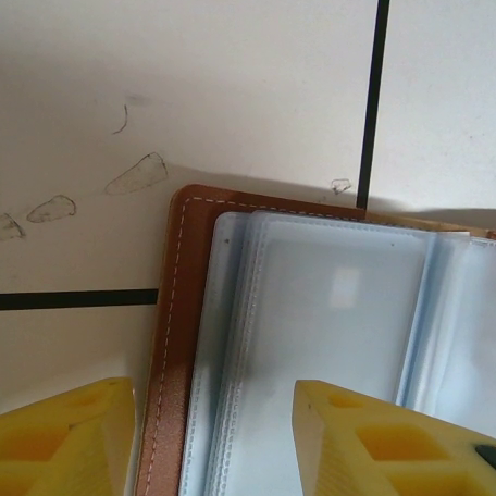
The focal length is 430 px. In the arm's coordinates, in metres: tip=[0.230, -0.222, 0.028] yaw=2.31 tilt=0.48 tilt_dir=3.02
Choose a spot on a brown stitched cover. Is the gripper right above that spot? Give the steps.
Brown stitched cover: at (198, 205)
Going straight down, the gripper lands at: (194, 376)
Gap right in the picture ≈ 0.002 m
Gap up in the picture ≈ 0.042 m
Picture right, in the arm's axes = (cos(yaw), sin(yaw)) = (cos(2.31), sin(2.31)) = (-0.674, 0.739)
Picture up, in the arm's axes = (-sin(yaw), cos(yaw)) = (-0.739, -0.674)
Move = gap right × picture right + gap up × picture up = 0.002 × (-0.674, 0.739) + 0.042 × (-0.739, -0.674) = (-0.032, -0.027) m
Goal = tip + move = (0.230, -0.222) + (-0.032, -0.027) = (0.198, -0.249) m
Length of the move = √((-0.032)² + (-0.027)²) = 0.042 m
Lined up (within 0.02 m)? 0.042 ≥ 0.02, so no
